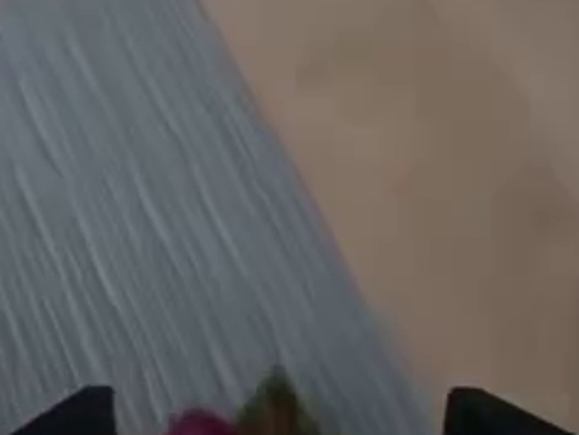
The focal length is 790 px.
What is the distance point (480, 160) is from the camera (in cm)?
20.8

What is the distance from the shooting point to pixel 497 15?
0.723 feet

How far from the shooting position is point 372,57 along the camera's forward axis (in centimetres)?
22.8

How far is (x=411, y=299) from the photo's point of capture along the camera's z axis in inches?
7.89

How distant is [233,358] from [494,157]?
0.084 metres

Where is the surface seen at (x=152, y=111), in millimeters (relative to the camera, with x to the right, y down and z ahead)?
(-42, -32, 244)

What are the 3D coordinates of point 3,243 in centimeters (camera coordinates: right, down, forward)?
(-9.1, 0.8, 24.5)

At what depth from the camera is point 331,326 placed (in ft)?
0.668

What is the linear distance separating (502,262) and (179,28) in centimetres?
12.4

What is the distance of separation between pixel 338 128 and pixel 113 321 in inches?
3.28

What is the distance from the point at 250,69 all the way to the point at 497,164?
77 millimetres

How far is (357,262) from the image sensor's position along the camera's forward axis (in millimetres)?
207

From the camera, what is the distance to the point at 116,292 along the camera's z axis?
225 millimetres

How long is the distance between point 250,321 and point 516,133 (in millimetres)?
83

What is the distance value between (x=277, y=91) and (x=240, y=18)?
1.17 inches

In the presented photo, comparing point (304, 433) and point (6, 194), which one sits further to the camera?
point (6, 194)

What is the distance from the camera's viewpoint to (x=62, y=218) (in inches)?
9.47

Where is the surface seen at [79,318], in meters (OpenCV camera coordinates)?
(-0.062, 0.030, 0.226)

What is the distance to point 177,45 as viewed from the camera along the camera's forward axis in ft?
0.819
